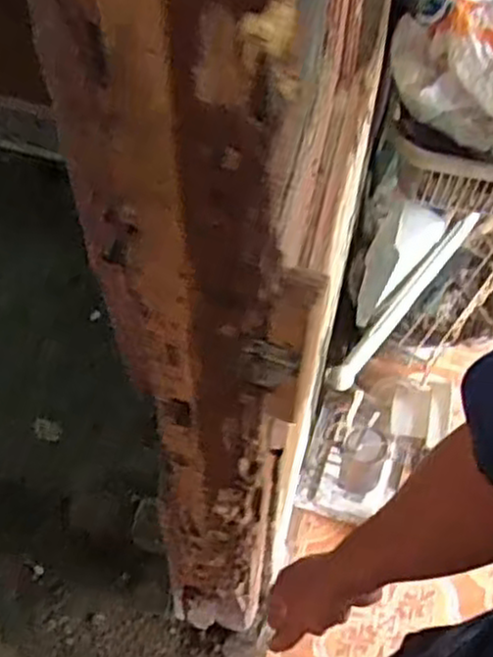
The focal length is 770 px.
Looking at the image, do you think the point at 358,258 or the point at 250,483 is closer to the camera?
the point at 250,483

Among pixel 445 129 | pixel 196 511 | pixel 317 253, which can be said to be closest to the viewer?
pixel 196 511

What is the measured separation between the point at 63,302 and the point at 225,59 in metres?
1.36

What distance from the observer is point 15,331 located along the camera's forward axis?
1605mm

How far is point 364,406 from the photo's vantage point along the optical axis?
1579 millimetres

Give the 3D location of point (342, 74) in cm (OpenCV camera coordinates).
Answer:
(12.3, -32.0, 99.6)

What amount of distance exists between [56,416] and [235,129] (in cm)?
118.3

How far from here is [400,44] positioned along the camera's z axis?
1.23m

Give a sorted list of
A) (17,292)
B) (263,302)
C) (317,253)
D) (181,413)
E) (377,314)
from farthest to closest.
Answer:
1. (17,292)
2. (377,314)
3. (317,253)
4. (181,413)
5. (263,302)

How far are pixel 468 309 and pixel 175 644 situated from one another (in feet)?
2.70

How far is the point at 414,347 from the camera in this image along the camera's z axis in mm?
1418

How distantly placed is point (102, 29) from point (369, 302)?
4.237ft

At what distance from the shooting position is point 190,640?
4.341 feet

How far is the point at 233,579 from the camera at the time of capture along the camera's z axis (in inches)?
40.07

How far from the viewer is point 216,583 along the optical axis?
1.06 meters

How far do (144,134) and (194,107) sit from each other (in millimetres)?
43

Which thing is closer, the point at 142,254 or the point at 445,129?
the point at 142,254

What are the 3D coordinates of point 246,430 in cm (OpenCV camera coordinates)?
(0.0, 8.5, 63.1)

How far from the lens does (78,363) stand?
5.375 ft

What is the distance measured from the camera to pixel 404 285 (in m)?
1.43

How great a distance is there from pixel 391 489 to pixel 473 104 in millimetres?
703

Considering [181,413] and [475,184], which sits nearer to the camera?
[181,413]

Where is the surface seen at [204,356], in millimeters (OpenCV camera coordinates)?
(-29, 21, 544)
